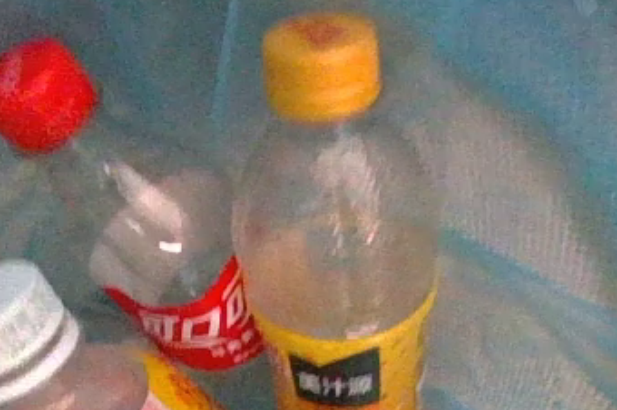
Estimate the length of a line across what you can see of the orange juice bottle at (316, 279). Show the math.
True size: about 5.9 cm
Opposite edges: (244, 279), (434, 279)
Size in the image = 434 - 244 = 190 px
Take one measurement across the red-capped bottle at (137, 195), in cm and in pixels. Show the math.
True size: about 5.2 cm
Opposite edges: (78, 254), (185, 150)
Size in the image = sqrt((185 - 78)^2 + (254 - 150)^2) = 149 px
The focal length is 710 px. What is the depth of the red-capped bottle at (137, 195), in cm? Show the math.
Distance from the camera = focal length * true size / size in the image = 710 * 5.2 / 149 = 24.8 cm
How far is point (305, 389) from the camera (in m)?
0.233
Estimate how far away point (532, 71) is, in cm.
16.4
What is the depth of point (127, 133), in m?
0.227
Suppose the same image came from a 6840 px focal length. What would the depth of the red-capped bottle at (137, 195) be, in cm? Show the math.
Distance from the camera = focal length * true size / size in the image = 6840 * 5.2 / 149 = 238.7 cm
